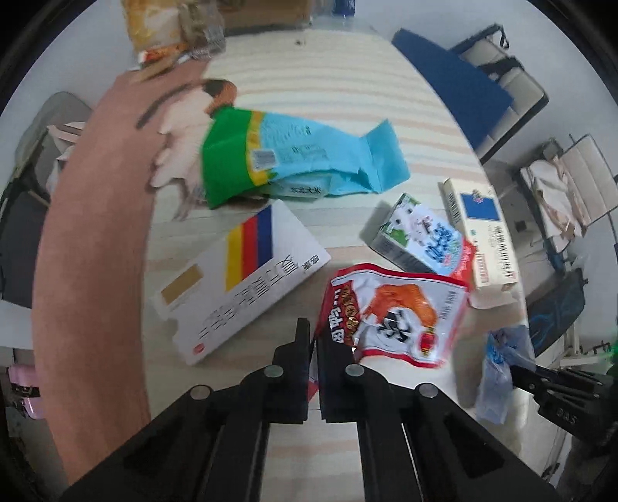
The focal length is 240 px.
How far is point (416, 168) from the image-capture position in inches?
9.60

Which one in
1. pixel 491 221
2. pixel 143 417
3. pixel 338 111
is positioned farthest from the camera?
pixel 338 111

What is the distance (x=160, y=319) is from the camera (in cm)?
18.5

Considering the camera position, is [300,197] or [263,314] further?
[300,197]

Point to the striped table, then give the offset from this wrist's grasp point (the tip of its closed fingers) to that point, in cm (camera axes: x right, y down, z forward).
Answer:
(328,77), offset (2.7, -32.5, 15.8)

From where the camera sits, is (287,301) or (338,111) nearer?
(287,301)

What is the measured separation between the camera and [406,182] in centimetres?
23.7

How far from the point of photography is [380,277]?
0.18 meters

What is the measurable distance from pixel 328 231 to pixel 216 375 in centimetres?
16.4

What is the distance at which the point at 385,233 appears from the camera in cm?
18.6

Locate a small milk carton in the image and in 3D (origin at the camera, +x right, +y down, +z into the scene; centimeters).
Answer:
(420, 235), at (9.2, -2.3, 18.5)

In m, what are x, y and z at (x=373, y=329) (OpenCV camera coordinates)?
(0.048, 0.051, 0.174)

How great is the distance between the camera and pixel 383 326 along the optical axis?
175 mm

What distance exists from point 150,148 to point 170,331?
0.24 m

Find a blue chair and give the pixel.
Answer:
(448, 77)

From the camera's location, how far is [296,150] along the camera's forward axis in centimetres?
19.2

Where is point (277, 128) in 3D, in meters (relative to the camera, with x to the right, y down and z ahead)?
(-0.032, -0.126, 0.197)

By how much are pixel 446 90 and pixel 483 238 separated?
0.66m

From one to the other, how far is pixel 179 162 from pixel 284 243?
16.9cm

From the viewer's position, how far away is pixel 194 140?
24.1 centimetres
